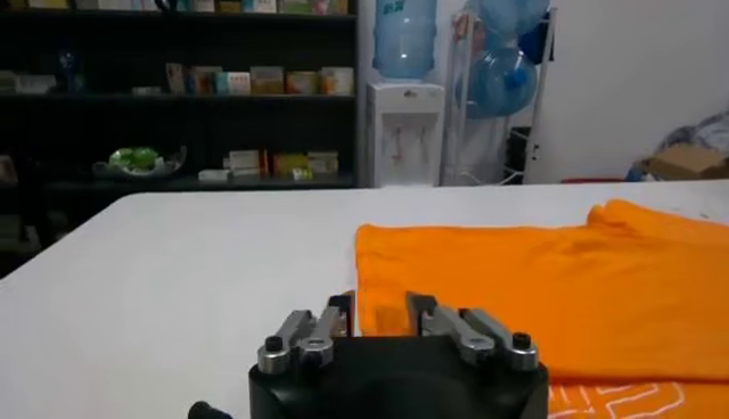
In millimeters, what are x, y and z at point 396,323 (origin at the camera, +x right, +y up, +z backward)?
(25, -93, -309)

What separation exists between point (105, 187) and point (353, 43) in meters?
1.281

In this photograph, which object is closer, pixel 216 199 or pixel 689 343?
pixel 689 343

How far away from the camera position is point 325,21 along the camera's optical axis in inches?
62.38

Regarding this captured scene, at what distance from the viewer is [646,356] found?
0.916 feet

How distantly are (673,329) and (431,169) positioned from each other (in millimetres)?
1393

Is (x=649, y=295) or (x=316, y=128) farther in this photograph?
(x=316, y=128)

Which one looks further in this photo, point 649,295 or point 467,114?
point 467,114

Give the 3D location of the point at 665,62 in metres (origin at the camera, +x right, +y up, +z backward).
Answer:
(1.569, 0.783, -1.944)

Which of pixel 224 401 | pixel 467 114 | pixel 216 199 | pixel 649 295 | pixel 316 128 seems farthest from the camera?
pixel 316 128

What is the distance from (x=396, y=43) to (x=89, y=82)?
1339mm

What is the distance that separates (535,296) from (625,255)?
151 millimetres

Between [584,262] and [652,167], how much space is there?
210.0cm

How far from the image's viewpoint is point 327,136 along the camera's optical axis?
1883mm

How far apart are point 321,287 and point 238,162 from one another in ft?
5.103

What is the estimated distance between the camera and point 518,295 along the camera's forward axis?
13.83 inches

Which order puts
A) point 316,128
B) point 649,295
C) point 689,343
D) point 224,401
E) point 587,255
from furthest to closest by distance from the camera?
point 316,128
point 587,255
point 649,295
point 689,343
point 224,401

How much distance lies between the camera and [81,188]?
62.82 inches

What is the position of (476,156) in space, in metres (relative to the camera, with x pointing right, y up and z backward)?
(0.601, 0.300, -2.044)

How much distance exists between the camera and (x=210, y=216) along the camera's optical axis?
20.06 inches

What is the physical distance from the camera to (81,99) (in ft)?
4.974

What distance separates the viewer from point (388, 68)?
1.574m

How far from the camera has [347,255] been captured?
42.3 cm
